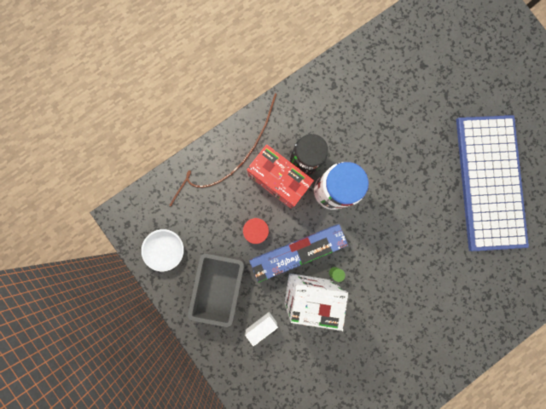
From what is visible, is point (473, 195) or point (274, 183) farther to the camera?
point (473, 195)

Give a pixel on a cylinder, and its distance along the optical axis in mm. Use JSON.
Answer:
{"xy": [255, 231], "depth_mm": 726}

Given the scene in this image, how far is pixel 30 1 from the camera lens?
146.6cm

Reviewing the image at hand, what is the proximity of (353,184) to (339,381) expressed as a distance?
16.92 inches

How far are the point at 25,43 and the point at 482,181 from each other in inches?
70.45

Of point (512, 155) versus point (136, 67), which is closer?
point (512, 155)

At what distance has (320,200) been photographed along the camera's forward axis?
72.0 cm

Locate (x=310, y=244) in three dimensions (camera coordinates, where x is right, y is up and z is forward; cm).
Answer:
(8.0, -8.3, 71.3)

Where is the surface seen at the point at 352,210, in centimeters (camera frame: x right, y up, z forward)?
(17.8, -1.4, 75.9)

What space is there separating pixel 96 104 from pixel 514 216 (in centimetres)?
152.4

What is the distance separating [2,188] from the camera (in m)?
1.40

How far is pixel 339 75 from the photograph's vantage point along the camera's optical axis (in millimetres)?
781

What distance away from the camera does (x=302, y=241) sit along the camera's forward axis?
0.71 metres

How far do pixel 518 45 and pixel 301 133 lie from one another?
1.828 feet

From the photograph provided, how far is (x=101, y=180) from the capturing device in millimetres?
1422

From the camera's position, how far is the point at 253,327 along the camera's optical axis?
69.9 centimetres

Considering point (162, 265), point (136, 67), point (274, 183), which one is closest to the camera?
point (274, 183)

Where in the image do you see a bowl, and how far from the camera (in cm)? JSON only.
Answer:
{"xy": [162, 250], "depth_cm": 73.3}

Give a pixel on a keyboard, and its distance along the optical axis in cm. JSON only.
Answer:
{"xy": [491, 183], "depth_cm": 75.8}

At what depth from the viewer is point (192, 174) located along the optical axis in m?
0.75
